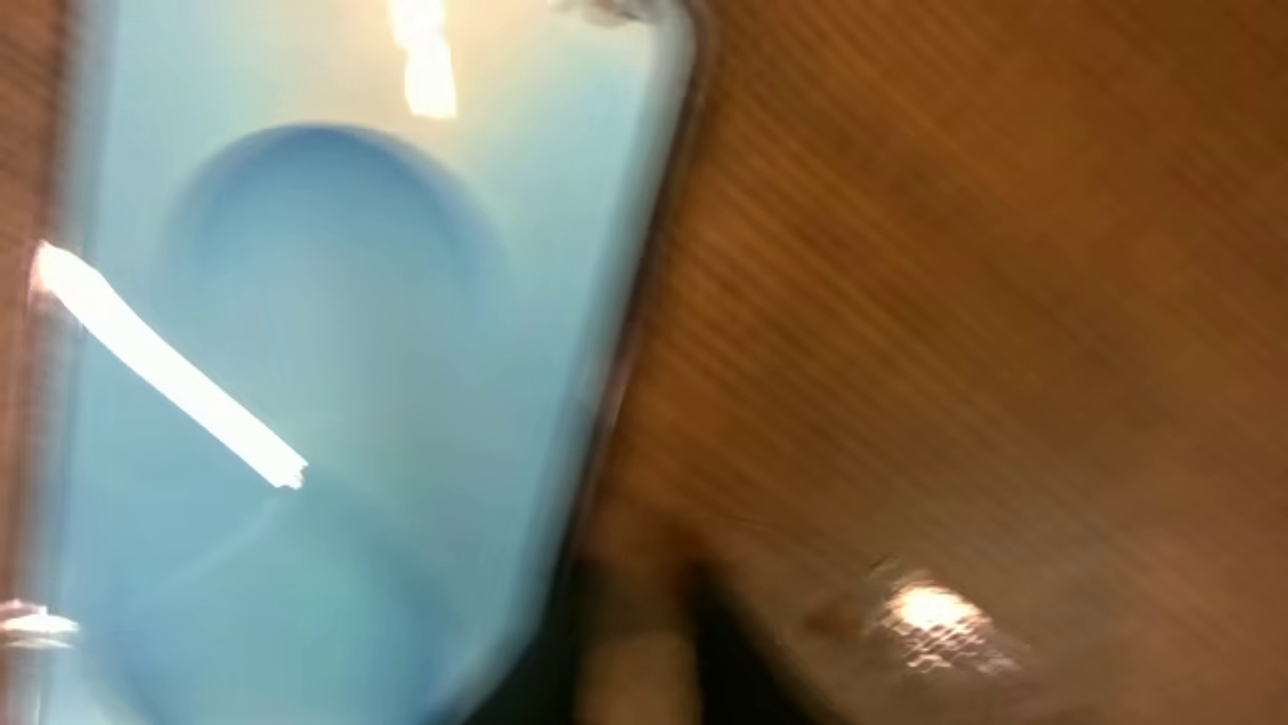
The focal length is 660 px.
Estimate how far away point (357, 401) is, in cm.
9.2
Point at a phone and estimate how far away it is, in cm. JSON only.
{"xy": [343, 258], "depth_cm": 8.9}
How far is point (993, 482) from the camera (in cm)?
9.6
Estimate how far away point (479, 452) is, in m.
0.09
